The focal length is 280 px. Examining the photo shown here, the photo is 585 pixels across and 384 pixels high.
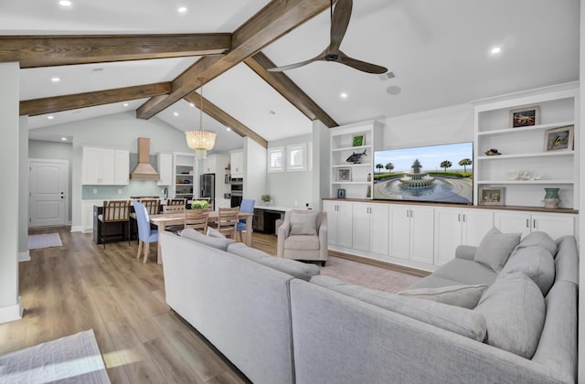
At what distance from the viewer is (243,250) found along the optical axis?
2113 mm

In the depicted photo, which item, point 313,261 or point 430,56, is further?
point 313,261

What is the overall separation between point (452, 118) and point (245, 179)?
16.9 ft

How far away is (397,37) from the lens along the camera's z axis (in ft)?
11.8

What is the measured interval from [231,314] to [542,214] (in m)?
3.75

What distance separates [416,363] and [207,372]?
1.58 m

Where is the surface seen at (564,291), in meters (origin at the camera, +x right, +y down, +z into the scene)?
(1.26, 0.46, 1.32)

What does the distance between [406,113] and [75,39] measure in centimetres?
470

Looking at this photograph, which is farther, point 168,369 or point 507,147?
point 507,147

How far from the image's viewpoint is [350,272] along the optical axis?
4.33 metres

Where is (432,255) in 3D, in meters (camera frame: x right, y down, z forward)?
(2.10, 0.95, 4.27)

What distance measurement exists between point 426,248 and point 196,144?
439 cm

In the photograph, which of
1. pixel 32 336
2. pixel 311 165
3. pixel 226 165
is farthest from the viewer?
pixel 226 165

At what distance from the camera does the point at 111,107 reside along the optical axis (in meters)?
7.34

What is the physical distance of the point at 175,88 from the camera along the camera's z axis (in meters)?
6.04

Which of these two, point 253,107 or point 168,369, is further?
point 253,107

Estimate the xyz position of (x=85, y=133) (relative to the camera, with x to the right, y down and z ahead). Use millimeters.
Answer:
(-5716, -1602, 7867)

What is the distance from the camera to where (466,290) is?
138cm

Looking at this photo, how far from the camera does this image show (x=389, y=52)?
151 inches

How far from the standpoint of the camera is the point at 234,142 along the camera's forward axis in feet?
29.2

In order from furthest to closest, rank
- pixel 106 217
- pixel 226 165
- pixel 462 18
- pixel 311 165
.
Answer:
pixel 226 165
pixel 311 165
pixel 106 217
pixel 462 18

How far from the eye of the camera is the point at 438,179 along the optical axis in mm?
4465

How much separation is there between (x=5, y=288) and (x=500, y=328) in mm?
3837
